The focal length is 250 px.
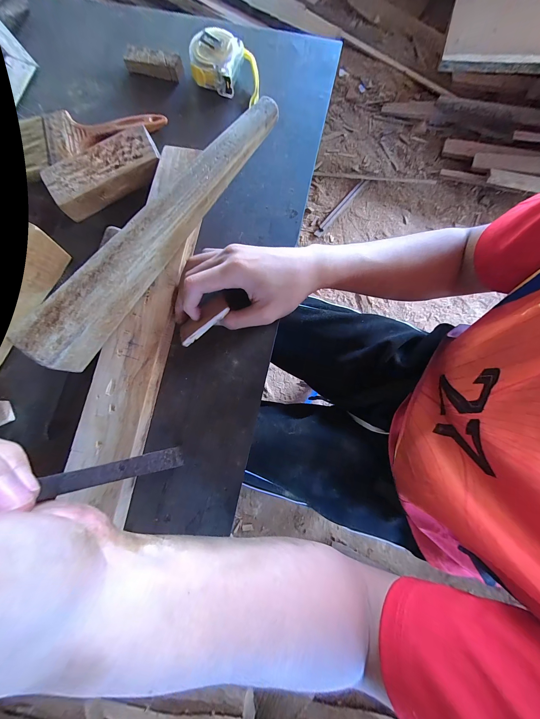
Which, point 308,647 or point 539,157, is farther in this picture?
point 539,157

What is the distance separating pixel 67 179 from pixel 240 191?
7.90 inches

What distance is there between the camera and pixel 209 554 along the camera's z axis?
0.148 metres

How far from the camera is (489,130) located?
113.8cm

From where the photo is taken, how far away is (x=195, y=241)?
0.293m

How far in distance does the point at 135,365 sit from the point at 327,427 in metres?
0.305

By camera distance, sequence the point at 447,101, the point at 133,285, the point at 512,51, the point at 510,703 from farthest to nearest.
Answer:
the point at 447,101 → the point at 512,51 → the point at 133,285 → the point at 510,703

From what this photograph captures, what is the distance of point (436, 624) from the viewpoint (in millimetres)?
173

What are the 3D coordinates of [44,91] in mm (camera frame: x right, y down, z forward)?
(-311, -369, 339)

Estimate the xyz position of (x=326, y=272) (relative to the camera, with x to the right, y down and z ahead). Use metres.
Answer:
(0.058, -0.091, 0.255)

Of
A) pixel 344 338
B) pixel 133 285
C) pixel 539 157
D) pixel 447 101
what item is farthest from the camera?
pixel 447 101

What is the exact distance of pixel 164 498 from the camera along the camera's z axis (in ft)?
0.818

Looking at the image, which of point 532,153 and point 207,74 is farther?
point 532,153

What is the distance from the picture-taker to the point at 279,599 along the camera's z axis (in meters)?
0.159

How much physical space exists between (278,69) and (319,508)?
64.9 cm

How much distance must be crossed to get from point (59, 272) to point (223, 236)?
0.195m

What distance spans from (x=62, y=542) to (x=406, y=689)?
0.798 feet

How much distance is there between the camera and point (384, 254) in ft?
0.921

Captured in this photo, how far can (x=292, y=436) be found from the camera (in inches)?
15.94

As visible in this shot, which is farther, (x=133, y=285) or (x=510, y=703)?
(x=133, y=285)

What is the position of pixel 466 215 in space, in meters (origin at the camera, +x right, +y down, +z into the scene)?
(0.915, -0.673, 1.147)

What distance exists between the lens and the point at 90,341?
229 mm

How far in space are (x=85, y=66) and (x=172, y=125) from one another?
6.33 inches
